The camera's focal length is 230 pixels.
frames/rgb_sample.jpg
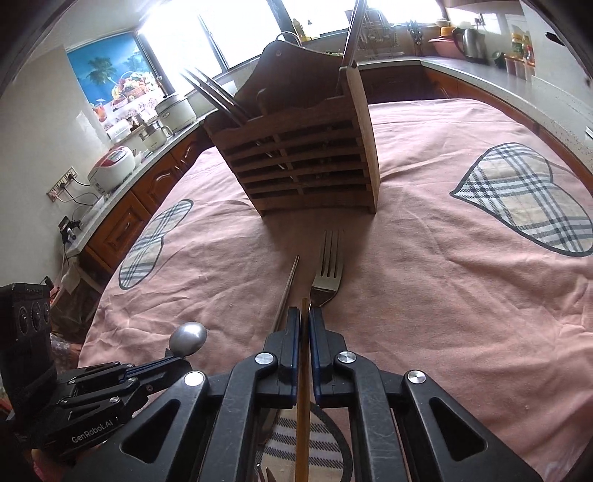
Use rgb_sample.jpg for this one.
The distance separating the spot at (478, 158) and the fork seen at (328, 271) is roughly 244 mm.
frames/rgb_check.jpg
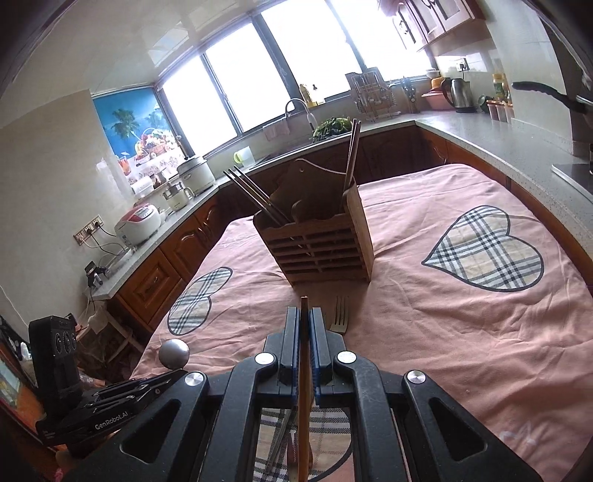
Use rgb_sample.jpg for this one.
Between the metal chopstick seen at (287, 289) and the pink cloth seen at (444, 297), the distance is 122 mm.
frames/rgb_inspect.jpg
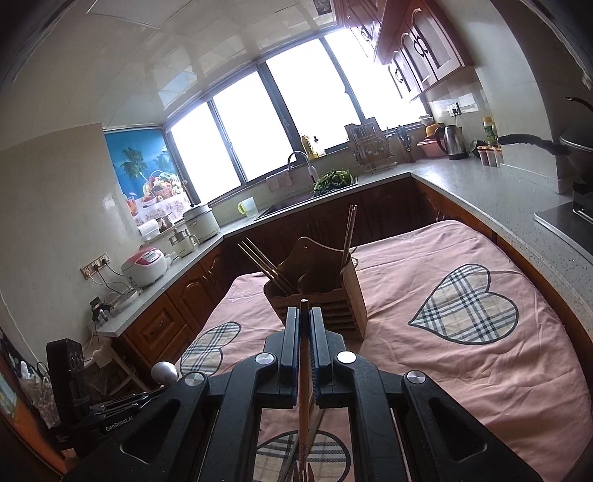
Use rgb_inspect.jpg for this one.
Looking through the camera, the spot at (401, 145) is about 1473 mm away.
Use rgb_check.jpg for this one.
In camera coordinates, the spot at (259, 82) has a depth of 1660 mm.
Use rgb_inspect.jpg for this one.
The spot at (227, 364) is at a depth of 423 mm.
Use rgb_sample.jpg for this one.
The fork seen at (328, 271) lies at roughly 184 mm from the camera.
